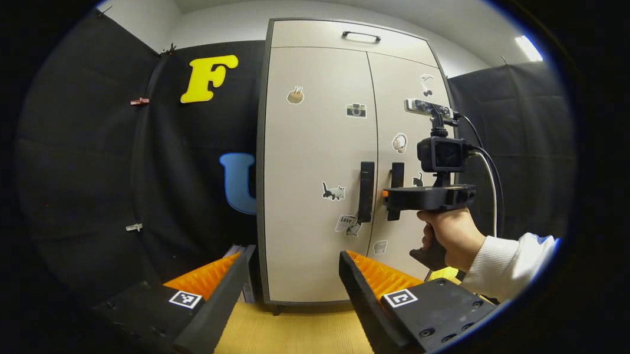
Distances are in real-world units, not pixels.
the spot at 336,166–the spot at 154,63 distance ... 118.8 cm
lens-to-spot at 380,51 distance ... 40.2 cm
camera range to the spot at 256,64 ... 75.4 cm
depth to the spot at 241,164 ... 78.6 cm
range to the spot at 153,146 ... 67.3 cm
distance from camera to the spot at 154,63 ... 57.9 cm
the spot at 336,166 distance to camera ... 41.4 cm
